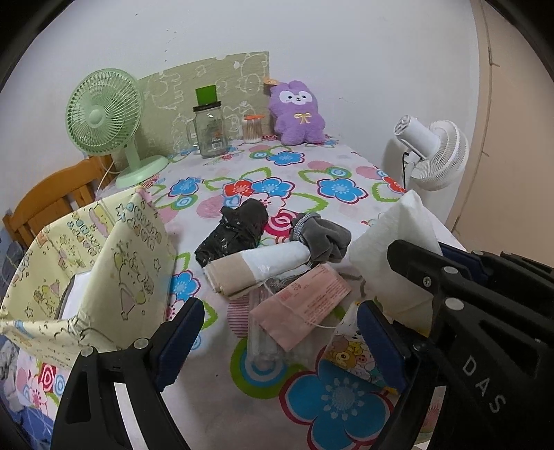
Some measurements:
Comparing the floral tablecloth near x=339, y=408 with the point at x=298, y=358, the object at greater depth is the point at x=298, y=358.
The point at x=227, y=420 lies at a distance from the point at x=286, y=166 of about 41 cm.
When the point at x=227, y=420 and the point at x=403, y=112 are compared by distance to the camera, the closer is the point at x=227, y=420.
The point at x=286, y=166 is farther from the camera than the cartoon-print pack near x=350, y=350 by 28 cm.
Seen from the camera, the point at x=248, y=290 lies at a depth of 16 cm.
